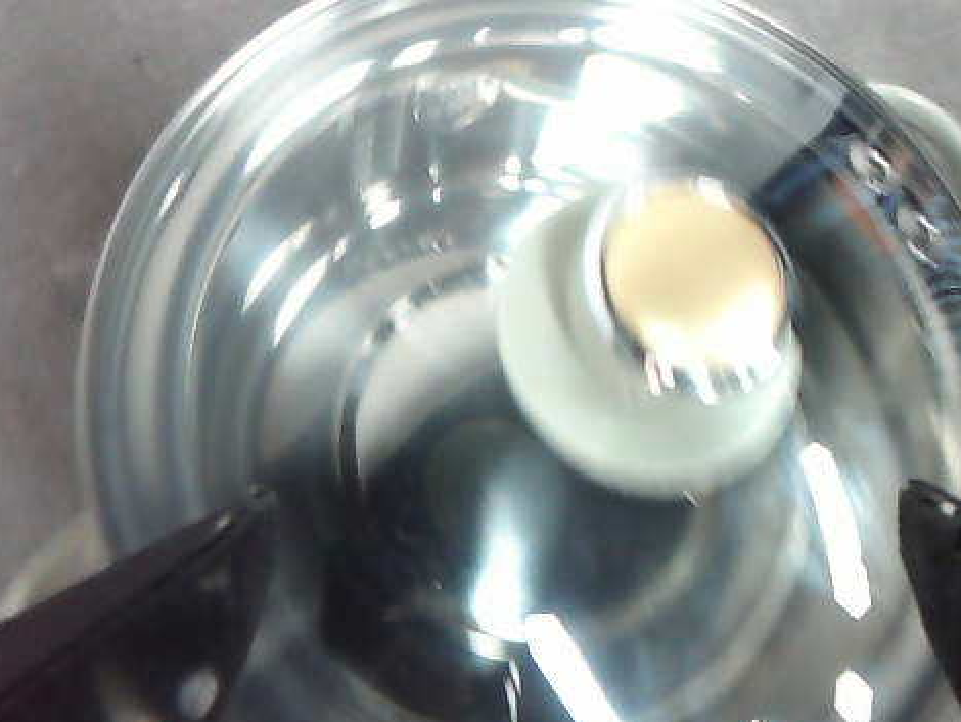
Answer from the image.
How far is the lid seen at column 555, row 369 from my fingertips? Distance is 2.4 inches.
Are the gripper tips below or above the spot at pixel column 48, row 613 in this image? In the image, the gripper tips are above the spot at pixel column 48, row 613.
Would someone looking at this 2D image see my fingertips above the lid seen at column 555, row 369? No.
